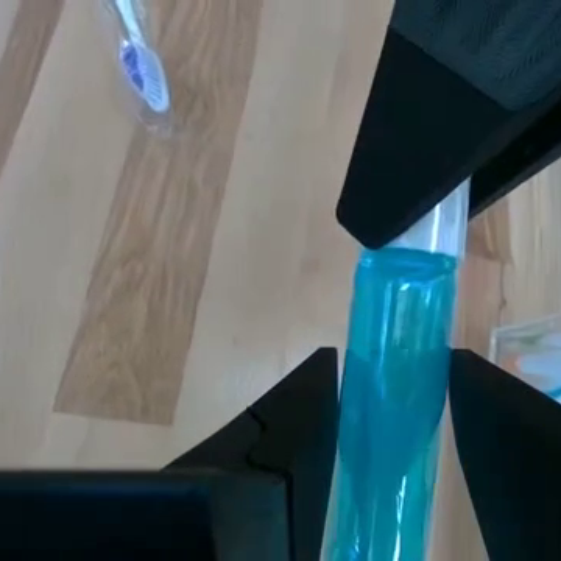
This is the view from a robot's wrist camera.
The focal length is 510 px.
Euclidean distance, fingertips → the teal tube at (396, 373) (cm)?

about 1.3 centimetres

